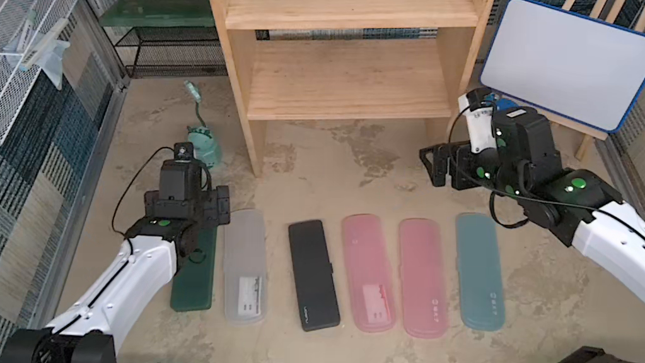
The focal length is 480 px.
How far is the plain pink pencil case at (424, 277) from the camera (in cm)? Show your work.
Real size ≈ 23.0 cm
Endpoints: (420, 215), (427, 339)
Size in pixels = √((427 − 420)² + (339 − 215)²) = 124 px
Depth = focal length × real size ÷ size in pixels = 480 × 23.0 ÷ 124 = 89.0 cm
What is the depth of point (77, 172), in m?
1.078
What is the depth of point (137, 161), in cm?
106.7
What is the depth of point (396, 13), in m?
0.709
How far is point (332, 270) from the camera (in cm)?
89.0
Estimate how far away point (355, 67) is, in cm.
94.8
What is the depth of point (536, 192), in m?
0.575
